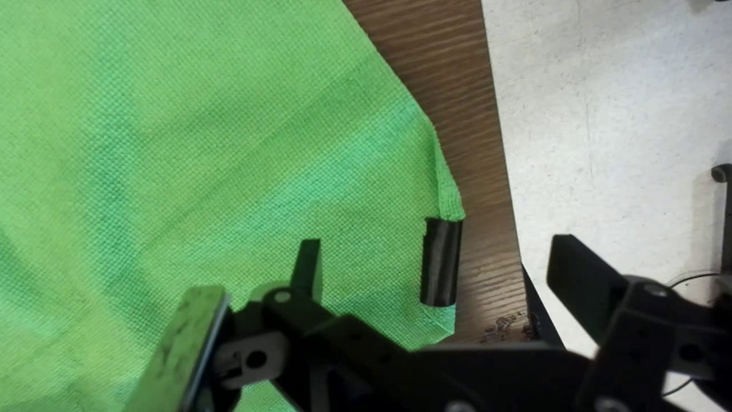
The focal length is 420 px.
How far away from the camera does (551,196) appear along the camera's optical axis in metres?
1.045

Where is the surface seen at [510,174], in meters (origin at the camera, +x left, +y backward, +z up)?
(-0.342, -1.012, 0.081)

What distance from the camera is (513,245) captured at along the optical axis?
0.246 meters

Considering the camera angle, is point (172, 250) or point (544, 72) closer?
point (172, 250)

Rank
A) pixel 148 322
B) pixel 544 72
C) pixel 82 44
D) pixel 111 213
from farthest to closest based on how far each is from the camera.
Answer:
pixel 544 72 > pixel 148 322 > pixel 111 213 > pixel 82 44

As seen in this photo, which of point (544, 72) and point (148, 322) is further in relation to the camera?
point (544, 72)

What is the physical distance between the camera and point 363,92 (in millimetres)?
199

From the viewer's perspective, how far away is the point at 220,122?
20.1 cm

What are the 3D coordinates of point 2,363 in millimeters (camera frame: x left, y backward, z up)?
(207, -238, -88)

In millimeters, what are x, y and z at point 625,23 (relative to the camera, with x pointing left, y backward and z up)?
(-547, -892, 391)

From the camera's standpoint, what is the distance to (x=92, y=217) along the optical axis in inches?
8.33

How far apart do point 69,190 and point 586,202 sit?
1.100 metres

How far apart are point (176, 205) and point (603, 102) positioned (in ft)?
3.300

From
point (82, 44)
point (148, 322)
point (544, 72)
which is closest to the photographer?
point (82, 44)

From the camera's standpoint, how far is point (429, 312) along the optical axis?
0.801ft

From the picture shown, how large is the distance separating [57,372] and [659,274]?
4.416 feet

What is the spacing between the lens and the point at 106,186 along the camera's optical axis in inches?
8.12

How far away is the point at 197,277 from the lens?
0.232 metres

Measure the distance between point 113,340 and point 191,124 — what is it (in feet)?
0.453

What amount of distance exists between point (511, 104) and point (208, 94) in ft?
2.835

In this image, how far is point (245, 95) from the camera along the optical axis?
197 millimetres

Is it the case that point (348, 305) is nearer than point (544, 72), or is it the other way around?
point (348, 305)

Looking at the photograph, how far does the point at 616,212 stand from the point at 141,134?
1.149m
